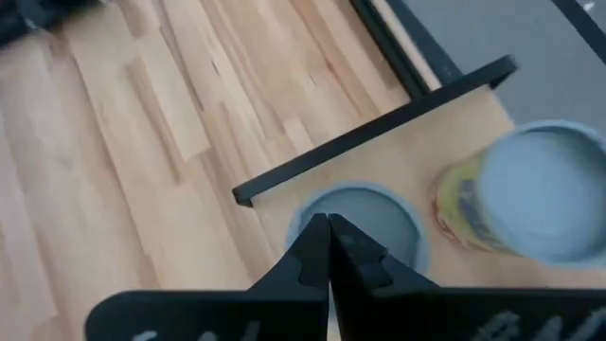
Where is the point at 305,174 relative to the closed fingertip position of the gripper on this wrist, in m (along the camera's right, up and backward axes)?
(-0.007, 0.016, -0.124)

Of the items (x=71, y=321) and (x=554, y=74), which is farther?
(x=554, y=74)

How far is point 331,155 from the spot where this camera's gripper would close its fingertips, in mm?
96

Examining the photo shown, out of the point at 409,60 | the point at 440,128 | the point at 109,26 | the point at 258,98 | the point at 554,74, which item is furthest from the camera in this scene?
the point at 554,74

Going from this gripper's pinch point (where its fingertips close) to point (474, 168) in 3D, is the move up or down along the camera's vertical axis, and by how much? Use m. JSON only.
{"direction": "up", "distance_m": 0.020}

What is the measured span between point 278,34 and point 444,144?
0.964 feet

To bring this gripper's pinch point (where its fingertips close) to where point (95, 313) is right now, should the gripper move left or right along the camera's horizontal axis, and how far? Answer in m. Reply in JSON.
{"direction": "left", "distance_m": 0.035}

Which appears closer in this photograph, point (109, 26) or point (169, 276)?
point (169, 276)

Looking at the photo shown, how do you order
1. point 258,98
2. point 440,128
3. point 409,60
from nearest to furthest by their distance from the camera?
1. point 440,128
2. point 409,60
3. point 258,98

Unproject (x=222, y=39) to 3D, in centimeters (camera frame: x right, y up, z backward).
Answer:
(-11.2, 18.7, -43.4)

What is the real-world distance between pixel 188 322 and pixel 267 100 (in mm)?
390

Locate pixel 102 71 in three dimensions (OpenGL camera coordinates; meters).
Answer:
(-0.293, 0.148, -0.451)

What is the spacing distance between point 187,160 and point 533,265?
37.7 centimetres

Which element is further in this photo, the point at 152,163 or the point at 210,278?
the point at 152,163

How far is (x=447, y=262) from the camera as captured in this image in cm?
21.1

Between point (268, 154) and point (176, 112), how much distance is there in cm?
14.5

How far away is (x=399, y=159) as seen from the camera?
22.6 centimetres

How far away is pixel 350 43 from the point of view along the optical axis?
0.407 meters

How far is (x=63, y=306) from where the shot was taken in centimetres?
39.7

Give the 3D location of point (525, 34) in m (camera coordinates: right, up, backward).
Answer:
(0.901, 0.551, -1.225)

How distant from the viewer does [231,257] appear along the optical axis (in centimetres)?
38.0

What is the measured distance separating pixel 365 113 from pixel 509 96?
3.624ft

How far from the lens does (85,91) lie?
449 millimetres

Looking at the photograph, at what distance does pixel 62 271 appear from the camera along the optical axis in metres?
0.405

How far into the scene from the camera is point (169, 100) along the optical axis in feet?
1.403

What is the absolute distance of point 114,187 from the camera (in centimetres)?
41.6

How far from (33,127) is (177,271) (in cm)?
31.2
